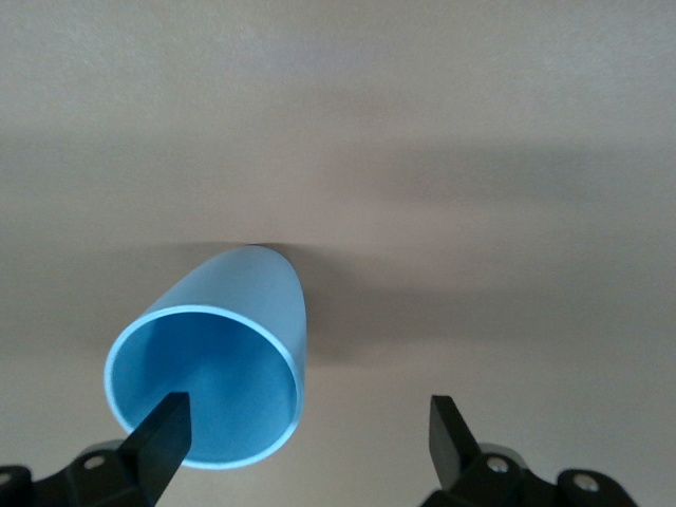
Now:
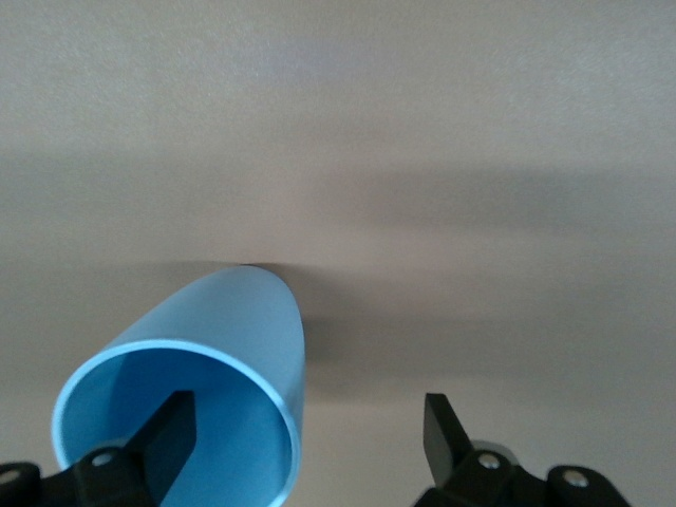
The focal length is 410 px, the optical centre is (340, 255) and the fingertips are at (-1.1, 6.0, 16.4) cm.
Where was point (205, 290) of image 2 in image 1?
[220, 267]
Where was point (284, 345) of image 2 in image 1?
[290, 312]
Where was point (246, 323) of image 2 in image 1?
[258, 294]
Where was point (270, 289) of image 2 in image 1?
[276, 267]
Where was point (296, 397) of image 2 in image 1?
[301, 354]
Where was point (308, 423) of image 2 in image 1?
[309, 381]
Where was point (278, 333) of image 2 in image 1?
[285, 302]
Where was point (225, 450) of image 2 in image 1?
[241, 401]
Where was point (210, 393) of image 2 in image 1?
[228, 352]
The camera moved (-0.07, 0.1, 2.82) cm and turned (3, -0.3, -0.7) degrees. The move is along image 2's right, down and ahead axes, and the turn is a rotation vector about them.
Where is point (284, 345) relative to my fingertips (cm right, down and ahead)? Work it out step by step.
Match in image 1: (290, 312)
Lens distortion: small
With the camera's turn undone = (290, 312) rotated by (-3, 0.3, 0.7) degrees = (291, 333)
Disparity in y = 333 - 345 = -12 px
Pixels from centre = 333 - 255 = 78 px
Depth = (focal length × move down - pixels from centre × move ahead) / disparity = (410 × 0.1 - 78 × 2.82) / (-12) = (41 - 219.96) / (-12) = -178.96 / (-12) = 14.9 cm
Right of the camera = (x - centre x) × depth / focal length = (284 - 340) × 14.9 / 410 = -2.0 cm
Down from the camera = (y - centre y) × depth / focal length = (345 - 255) × 14.9 / 410 = 3.3 cm
Offset = (right, down, depth) - fingertips = (-2.0, 3.3, 14.9) - (-1.1, 6.0, 16.4) = (-0.9, -2.7, -1.5) cm
Would the fingertips close on that exact spot? no
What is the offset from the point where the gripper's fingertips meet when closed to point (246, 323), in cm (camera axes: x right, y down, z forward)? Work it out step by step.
Match in image 1: (258, 294)
Lens distortion: small
With the camera's turn undone = (258, 294) rotated by (-3, 0.3, 0.7) degrees = (259, 315)
Disparity in x = 259 - 246 = 13 px
Pixels from centre = 259 - 340 = -81 px
Depth = (focal length × move right - pixels from centre × move ahead) / disparity = (410 × (-0.07) - (-81) × 2.82) / 13 = (-28.7 - (-228.42)) / 13 = 199.72 / 13 = 15.4 cm
Right of the camera = (x - centre x) × depth / focal length = (246 - 340) × 15.4 / 410 = -3.5 cm
Down from the camera = (y - centre y) × depth / focal length = (323 - 255) × 15.4 / 410 = 2.6 cm
Offset = (right, down, depth) - fingertips = (-3.5, 2.6, 15.4) - (-1.1, 6.0, 16.4) = (-2.4, -3.4, -1.0) cm
Would the fingertips close on that exact spot? no
